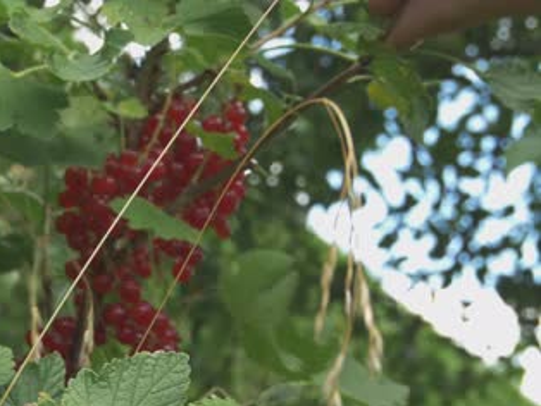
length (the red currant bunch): 138 mm
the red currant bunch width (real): 70 mm
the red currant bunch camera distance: 862 mm
